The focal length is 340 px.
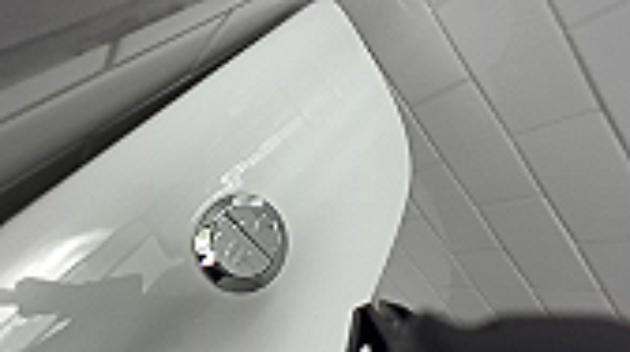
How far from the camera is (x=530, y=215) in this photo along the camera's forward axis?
0.382m

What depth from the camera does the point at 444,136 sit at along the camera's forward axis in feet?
1.266

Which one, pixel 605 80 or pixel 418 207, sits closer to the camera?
pixel 605 80

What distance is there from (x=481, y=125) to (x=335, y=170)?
0.186m

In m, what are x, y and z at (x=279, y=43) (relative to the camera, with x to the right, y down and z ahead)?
(-0.025, -0.114, 0.268)

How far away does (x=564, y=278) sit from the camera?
0.407 m

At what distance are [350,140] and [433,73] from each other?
0.450ft

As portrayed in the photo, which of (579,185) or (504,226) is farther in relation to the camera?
(504,226)

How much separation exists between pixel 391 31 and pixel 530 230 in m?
0.279

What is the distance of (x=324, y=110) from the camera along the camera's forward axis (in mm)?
280

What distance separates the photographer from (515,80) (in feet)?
1.023

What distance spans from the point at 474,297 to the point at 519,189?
0.752 feet

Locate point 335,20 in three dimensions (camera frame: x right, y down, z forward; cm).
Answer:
(2.3, -15.4, 31.2)

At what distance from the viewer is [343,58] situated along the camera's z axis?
30.5 cm

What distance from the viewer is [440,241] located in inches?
19.22

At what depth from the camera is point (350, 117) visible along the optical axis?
0.971 feet

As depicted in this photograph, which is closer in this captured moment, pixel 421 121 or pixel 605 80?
pixel 605 80

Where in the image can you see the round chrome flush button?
[241,241]
